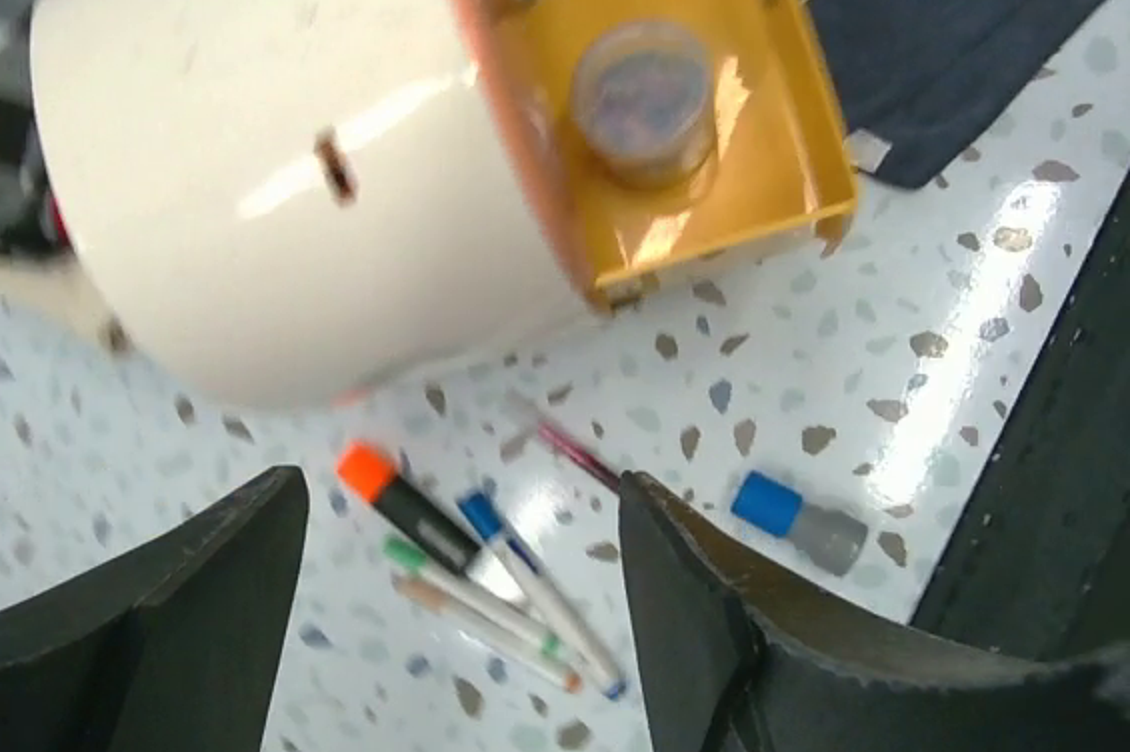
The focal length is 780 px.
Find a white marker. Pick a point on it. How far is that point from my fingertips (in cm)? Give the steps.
Where the fingertips would meet: pixel (459, 477), depth ≈ 14.8 cm
White marker: pixel (479, 511), depth ≈ 47.1 cm
Forward = object depth − fingertip depth = 47.1 − 14.8 = 32.3 cm
Right of the fingertips ≈ -0.6 cm
Down from the fingertips ≈ 7.4 cm
Distance = √(forward² + right² + down²) = √(32.3² + (-0.6)² + 7.4²) = 33.1 cm
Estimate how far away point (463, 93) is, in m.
0.240
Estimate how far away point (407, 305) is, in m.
0.285
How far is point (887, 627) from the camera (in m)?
0.075
